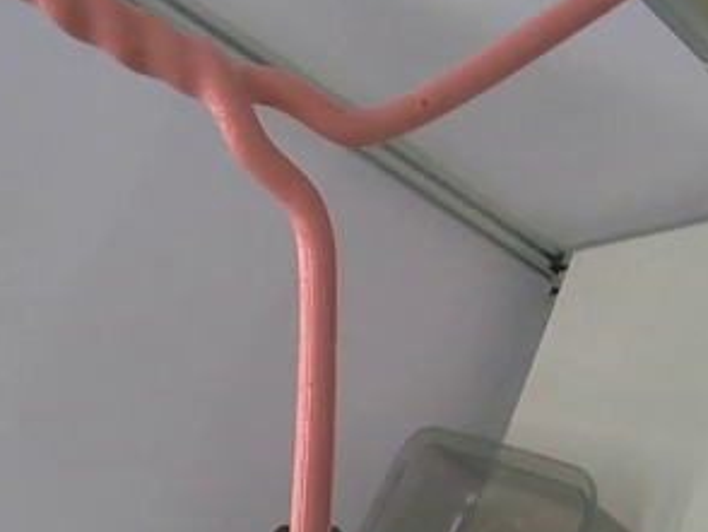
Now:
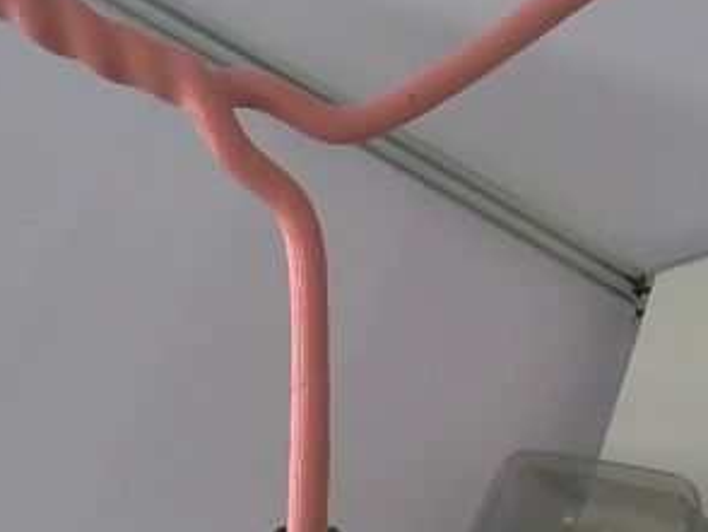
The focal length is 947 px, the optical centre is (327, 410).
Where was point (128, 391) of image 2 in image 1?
[21, 348]
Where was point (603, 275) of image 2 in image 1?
[521, 250]
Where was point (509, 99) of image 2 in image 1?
[434, 65]
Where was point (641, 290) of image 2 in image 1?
[558, 266]
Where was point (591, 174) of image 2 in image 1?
[514, 148]
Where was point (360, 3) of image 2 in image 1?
out of view
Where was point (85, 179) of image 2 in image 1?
out of view
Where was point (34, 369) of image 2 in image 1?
out of view
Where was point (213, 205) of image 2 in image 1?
[120, 155]
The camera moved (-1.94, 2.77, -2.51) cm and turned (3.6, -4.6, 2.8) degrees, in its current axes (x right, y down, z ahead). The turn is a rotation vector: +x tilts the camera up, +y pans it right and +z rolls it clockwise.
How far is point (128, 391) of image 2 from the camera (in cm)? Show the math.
In image 1: (21, 348)
Lens distortion: small
Corrected for the turn = (21, 348) rotated by (-3.6, 4.6, -2.8) degrees = (102, 421)
Shift in y = 421 - 391 = 30 px
Pixels from centre = 421 - 410 = 11 px
Depth = (focal length × move down - pixels from centre × move ahead) / shift = (947 × 2.77 - 11 × (-2.51)) / 30 = (2623.19 - (-27.61)) / 30 = 2650.8 / 30 = 88.4 cm
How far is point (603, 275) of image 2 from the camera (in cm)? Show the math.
In image 1: (521, 250)
Lens distortion: small
Corrected for the turn = (521, 250) rotated by (-3.6, 4.6, -2.8) degrees = (593, 297)
Shift in y = 297 - 275 = 22 px
Pixels from centre = 297 - 410 = -113 px
Depth = (focal length × move down - pixels from centre × move ahead) / shift = (947 × 2.77 - (-113) × (-2.51)) / 22 = (2623.19 - 283.63) / 22 = 2339.56 / 22 = 106.3 cm
